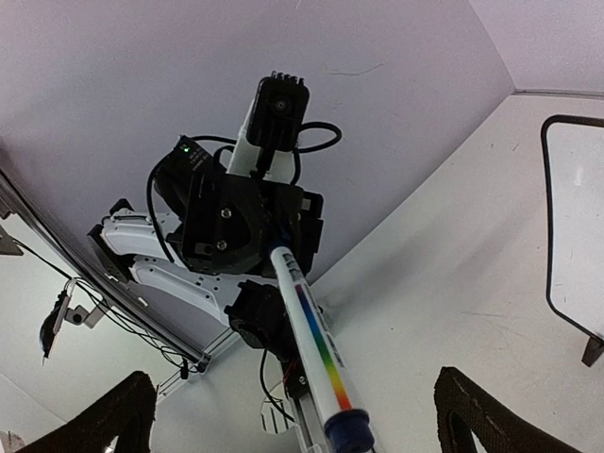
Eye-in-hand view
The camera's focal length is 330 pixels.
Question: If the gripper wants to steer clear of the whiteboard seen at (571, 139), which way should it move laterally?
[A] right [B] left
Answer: [B]

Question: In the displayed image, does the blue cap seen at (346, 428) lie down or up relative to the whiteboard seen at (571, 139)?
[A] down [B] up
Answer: [A]

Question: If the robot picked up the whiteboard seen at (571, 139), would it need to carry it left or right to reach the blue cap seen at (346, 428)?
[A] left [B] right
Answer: [A]

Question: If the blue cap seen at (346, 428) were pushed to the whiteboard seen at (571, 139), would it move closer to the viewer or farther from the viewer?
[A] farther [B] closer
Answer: [A]

